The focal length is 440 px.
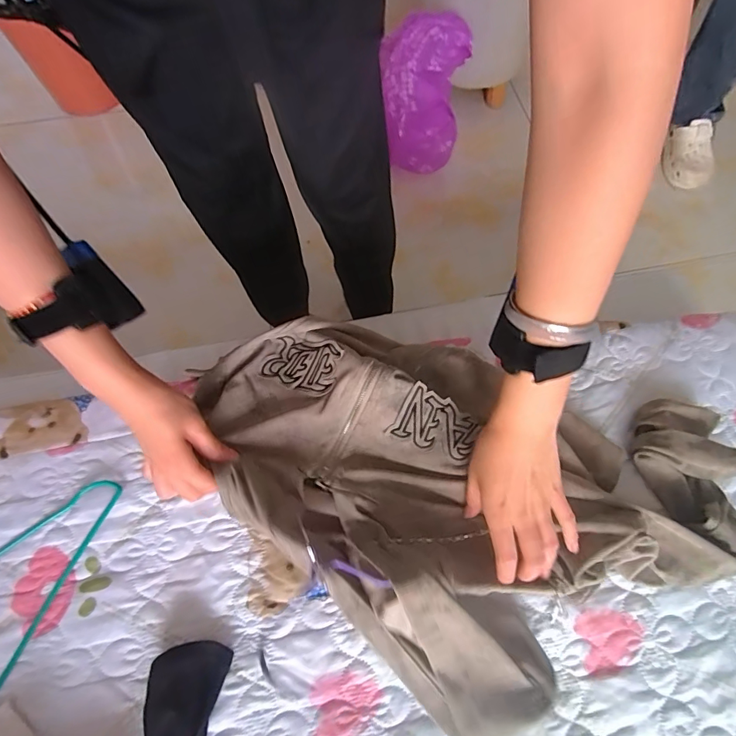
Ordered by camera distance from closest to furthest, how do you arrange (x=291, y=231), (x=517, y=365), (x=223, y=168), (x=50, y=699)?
1. (x=517, y=365)
2. (x=50, y=699)
3. (x=223, y=168)
4. (x=291, y=231)

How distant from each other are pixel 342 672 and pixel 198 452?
23.3cm

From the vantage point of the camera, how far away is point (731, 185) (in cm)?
126.8

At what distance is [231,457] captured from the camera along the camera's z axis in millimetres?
393

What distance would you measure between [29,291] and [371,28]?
0.402 meters

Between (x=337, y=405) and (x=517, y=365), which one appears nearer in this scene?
(x=517, y=365)

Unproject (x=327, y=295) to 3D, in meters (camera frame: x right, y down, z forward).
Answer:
(-0.103, -0.180, 1.132)

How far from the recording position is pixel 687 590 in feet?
1.313

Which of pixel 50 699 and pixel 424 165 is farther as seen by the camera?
pixel 424 165

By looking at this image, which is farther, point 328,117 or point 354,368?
point 328,117

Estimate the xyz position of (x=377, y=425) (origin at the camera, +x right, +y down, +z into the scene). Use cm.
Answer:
(0.9, 5.8, 42.2)

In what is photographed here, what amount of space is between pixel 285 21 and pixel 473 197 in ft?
2.880

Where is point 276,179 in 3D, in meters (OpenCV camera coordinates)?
(-0.138, -0.282, 0.687)

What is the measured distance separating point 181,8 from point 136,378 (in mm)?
344

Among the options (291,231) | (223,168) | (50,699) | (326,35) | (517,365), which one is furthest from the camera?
(291,231)

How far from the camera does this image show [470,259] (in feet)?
3.705

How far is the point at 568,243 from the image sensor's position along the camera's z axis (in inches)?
10.05

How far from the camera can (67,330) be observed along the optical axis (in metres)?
0.316

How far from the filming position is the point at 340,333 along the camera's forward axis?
1.568 feet

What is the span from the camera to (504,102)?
1.296 m

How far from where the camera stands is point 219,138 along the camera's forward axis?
55.4cm

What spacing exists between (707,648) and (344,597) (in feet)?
1.111

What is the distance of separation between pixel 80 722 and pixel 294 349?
37.8 cm
